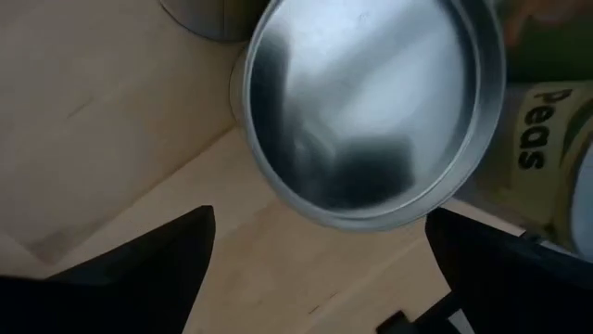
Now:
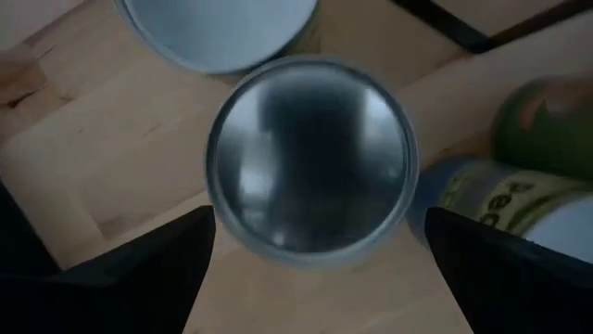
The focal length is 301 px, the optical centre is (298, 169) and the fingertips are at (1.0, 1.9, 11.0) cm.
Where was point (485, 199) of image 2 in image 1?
[517, 117]
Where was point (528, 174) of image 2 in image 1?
[551, 84]
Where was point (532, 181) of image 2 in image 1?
[566, 88]
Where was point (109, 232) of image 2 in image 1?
[48, 255]
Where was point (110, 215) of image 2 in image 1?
[40, 235]
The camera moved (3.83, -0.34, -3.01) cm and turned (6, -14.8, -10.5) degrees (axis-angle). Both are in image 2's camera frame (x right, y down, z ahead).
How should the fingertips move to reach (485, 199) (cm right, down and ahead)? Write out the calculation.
Same point in image 1: (517, 117)
Lens distortion: small
Without the rotation = (517, 117) rotated by (-6, 14.8, 10.5) degrees = (670, 199)
Shift in x = 670 - 485 = 185 px
Pixels from centre = 670 - 298 = 372 px
Depth = (focal length * move right - pixels from centre * move ahead) / shift = (301 * 3.83 - 372 * (-3.01)) / 185 = (1152.83 - (-1119.72)) / 185 = 2272.55 / 185 = 12.3 cm
Right of the camera = (x - centre x) * depth / focal length = (485 - 298) * 12.3 / 301 = 7.6 cm
Down from the camera = (y - centre y) * depth / focal length = (199 - 169) * 12.3 / 301 = 1.2 cm
From the fingertips = (right, down, depth) - fingertips = (7.6, 1.2, 12.3) - (1.0, 1.9, 11.0) = (6.6, -0.7, 1.3) cm
If I closed now, would that point be between the fingertips? no
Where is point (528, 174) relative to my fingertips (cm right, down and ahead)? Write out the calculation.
Same point in image 1: (551, 84)
Lens distortion: small
Without the rotation = (551, 84) rotated by (-6, 14.8, 10.5) degrees = (731, 165)
Shift in x = 731 - 528 = 203 px
Pixels from centre = 731 - 298 = 433 px
Depth = (focal length * move right - pixels from centre * move ahead) / shift = (301 * 3.83 - 433 * (-3.01)) / 203 = (1152.83 - (-1303.33)) / 203 = 2456.16 / 203 = 12.1 cm
Right of the camera: about 9.4 cm
Down from the camera: about 0.2 cm
From the fingertips = (right, down, depth) - fingertips = (9.4, 0.2, 12.1) - (1.0, 1.9, 11.0) = (8.4, -1.7, 1.1) cm
If I closed now, would that point be between the fingertips? no
